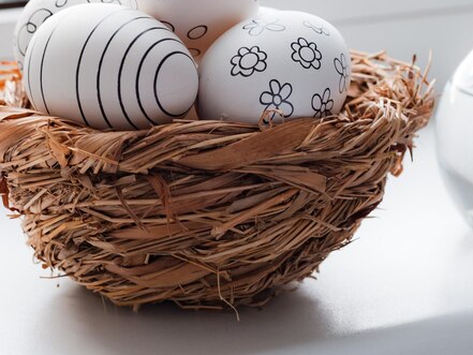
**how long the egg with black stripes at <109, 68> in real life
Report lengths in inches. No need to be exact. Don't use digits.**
Two inches

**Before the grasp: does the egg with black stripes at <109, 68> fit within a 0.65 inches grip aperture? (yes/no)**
No

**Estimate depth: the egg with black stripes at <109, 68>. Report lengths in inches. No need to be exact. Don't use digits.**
Nineteen inches

